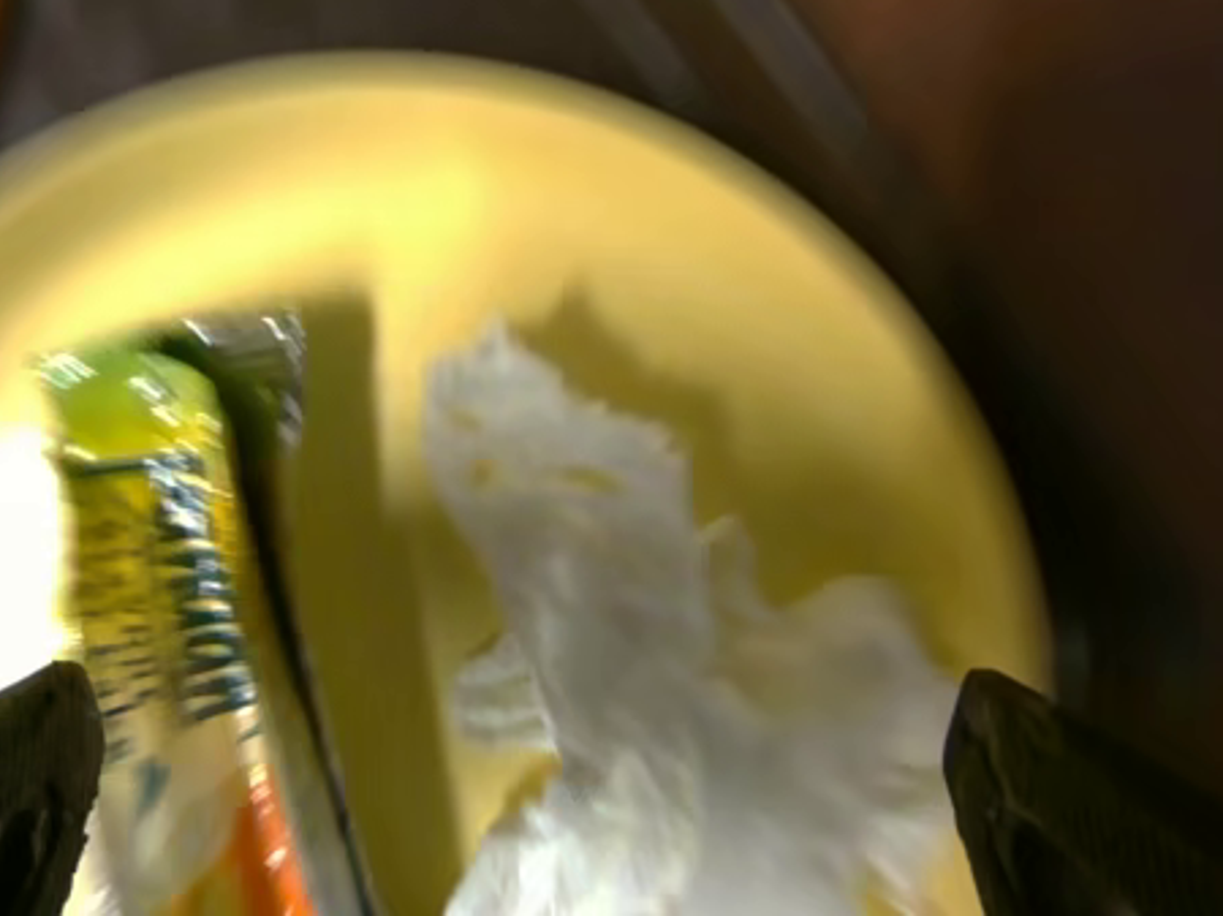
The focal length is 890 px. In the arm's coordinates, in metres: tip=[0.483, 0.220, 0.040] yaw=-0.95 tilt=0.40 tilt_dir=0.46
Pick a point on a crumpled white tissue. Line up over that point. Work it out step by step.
Crumpled white tissue: pixel (683, 672)
Where the gripper would land: (494, 646)
Offset right in the image ≈ 0.028 m
Offset up in the image ≈ -0.003 m
Image right, in the arm's axes = (cos(yaw), sin(yaw)) = (cos(-0.95), sin(-0.95)) = (0.582, -0.813)
Image up, in the arm's axes = (-sin(yaw), cos(yaw)) = (0.813, 0.582)
Move = offset right × image right + offset up × image up = 0.028 × (0.582, -0.813) + (-0.003) × (0.813, 0.582) = (0.014, -0.025) m
New position = tip + move = (0.483, 0.220) + (0.014, -0.025) = (0.497, 0.195) m
Distance to move = √(0.014² + (-0.025)²) = 0.029 m
Lined up already (within 0.02 m)? 0.029 ≥ 0.02, so no
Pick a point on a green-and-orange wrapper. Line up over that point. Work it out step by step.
Green-and-orange wrapper: pixel (167, 615)
Where the gripper would land: (494, 646)
Offset right in the image ≈ -0.046 m
Offset up in the image ≈ 0.007 m
Image right, in the arm's axes = (cos(yaw), sin(yaw)) = (cos(-0.95), sin(-0.95)) = (0.582, -0.813)
Image up, in the arm's axes = (-sin(yaw), cos(yaw)) = (0.813, 0.582)
Move = offset right × image right + offset up × image up = -0.046 × (0.582, -0.813) + 0.007 × (0.813, 0.582) = (-0.021, 0.041) m
New position = tip + move = (0.483, 0.220) + (-0.021, 0.041) = (0.462, 0.261) m
Distance to move = √((-0.021)² + 0.041²) = 0.046 m
Lined up already (within 0.02 m)? 0.046 ≥ 0.02, so no
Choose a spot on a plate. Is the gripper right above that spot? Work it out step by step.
Plate: pixel (463, 237)
Where the gripper would land: (494, 646)
Offset right in the image ≈ -0.005 m
Offset up in the image ≈ 0.060 m
Image right, in the arm's axes = (cos(yaw), sin(yaw)) = (cos(-0.95), sin(-0.95)) = (0.582, -0.813)
Image up, in the arm's axes = (-sin(yaw), cos(yaw)) = (0.813, 0.582)
Move = offset right × image right + offset up × image up = -0.005 × (0.582, -0.813) + 0.060 × (0.813, 0.582) = (0.046, 0.039) m
New position = tip + move = (0.483, 0.220) + (0.046, 0.039) = (0.529, 0.259) m
Distance to move = √(0.046² + 0.039²) = 0.060 m
Lined up (within 0.02 m)? 0.060 ≥ 0.02, so no
